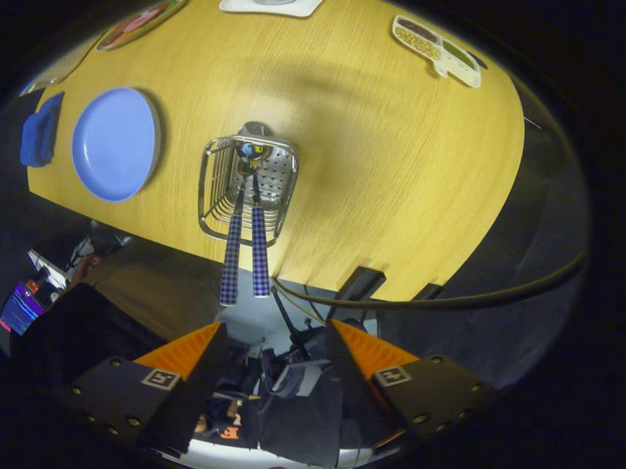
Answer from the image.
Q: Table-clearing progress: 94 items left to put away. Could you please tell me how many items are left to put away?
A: There are 94 items left to put away.
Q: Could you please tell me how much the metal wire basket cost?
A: I can't tell from the photo.
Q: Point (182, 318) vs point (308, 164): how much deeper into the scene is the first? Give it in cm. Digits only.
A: 9.1
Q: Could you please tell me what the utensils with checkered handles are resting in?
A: A metal wire basket.
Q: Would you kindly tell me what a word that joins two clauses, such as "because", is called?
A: It is called a conjunction.
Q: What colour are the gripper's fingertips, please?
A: Orange.
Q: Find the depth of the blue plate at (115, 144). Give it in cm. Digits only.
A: 18.0
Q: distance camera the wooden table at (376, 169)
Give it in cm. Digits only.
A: 24.5
